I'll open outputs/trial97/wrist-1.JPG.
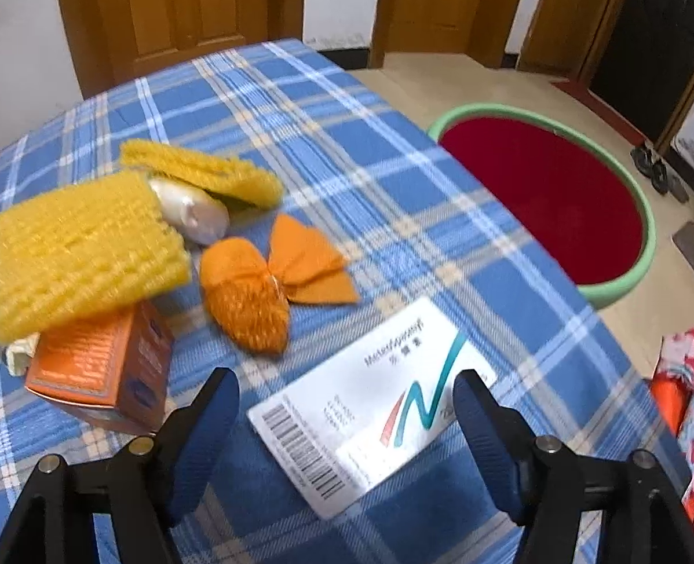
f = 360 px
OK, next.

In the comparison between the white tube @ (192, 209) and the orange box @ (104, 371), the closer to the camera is the orange box.
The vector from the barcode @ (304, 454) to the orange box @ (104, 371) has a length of 73 millimeters.
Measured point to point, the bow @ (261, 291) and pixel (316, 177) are 97 millimeters apart.
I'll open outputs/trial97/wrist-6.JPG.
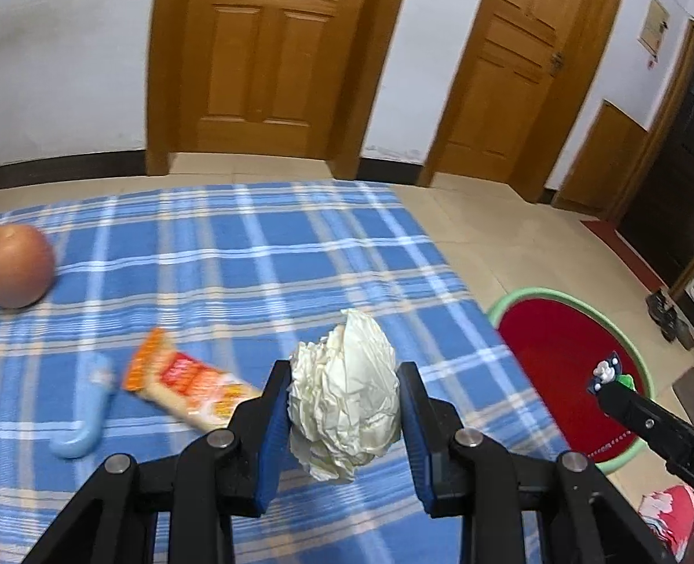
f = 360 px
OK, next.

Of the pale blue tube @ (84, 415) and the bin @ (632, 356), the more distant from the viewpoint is the bin.
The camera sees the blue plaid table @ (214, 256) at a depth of 295 millimeters.
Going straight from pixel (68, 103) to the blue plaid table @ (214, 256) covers 1440 millimeters.
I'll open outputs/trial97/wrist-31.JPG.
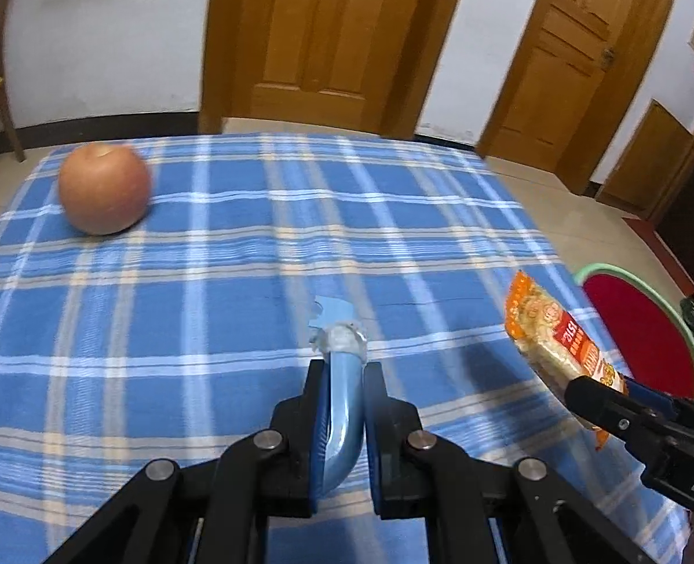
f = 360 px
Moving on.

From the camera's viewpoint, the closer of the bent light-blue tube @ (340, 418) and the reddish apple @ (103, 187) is the bent light-blue tube.
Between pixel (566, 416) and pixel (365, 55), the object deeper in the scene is pixel (365, 55).
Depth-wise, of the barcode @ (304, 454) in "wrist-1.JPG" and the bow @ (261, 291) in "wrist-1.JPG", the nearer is the barcode.
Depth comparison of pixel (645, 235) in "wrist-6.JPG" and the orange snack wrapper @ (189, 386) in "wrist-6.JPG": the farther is pixel (645, 235) in "wrist-6.JPG".
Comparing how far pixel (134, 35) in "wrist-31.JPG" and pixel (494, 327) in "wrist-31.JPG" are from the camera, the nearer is pixel (494, 327) in "wrist-31.JPG".
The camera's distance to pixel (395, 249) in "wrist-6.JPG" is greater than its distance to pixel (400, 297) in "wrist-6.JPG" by 49 millimeters.
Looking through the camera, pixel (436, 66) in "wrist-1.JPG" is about 1693 millimeters away.
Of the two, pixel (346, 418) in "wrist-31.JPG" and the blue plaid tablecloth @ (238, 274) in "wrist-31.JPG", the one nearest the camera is pixel (346, 418) in "wrist-31.JPG".
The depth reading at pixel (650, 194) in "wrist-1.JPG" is 1309 millimeters.
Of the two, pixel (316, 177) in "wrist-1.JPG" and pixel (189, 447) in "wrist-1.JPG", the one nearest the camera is pixel (189, 447) in "wrist-1.JPG".
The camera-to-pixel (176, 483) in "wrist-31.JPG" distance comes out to 62 millimeters.
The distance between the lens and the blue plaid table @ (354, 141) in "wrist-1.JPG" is 237 millimeters.
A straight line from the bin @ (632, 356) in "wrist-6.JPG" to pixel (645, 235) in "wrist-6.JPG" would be 2690 millimeters long.
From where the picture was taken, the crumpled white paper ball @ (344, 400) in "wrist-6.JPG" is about 91 millimeters away.
